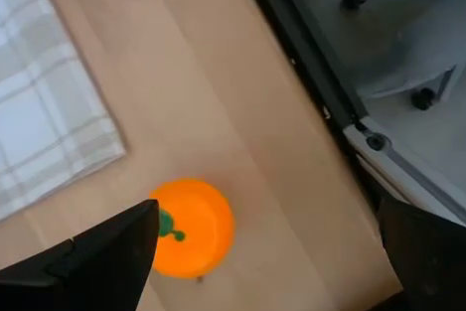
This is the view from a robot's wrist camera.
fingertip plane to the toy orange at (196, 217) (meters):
0.034
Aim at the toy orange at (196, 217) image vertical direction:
down
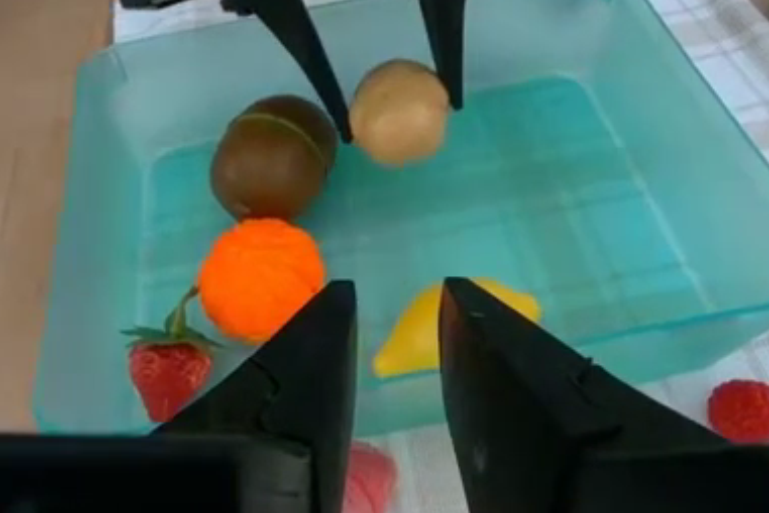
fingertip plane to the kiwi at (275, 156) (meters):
0.174
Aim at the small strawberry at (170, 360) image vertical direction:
down
